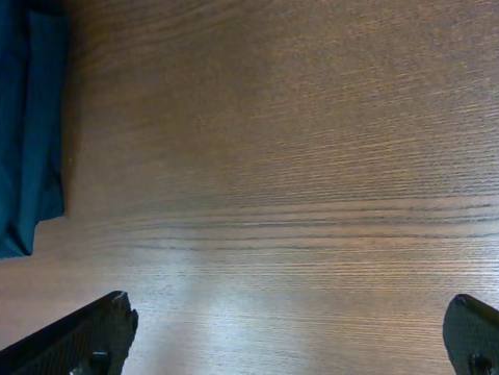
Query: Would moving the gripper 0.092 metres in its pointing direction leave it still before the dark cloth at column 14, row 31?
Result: yes
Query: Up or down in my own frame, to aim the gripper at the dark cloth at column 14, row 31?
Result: up
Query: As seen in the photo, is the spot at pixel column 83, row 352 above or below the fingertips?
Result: below
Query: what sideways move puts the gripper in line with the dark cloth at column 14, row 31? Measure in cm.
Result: 21 to the left
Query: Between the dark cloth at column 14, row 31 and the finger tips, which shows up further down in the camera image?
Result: the finger tips
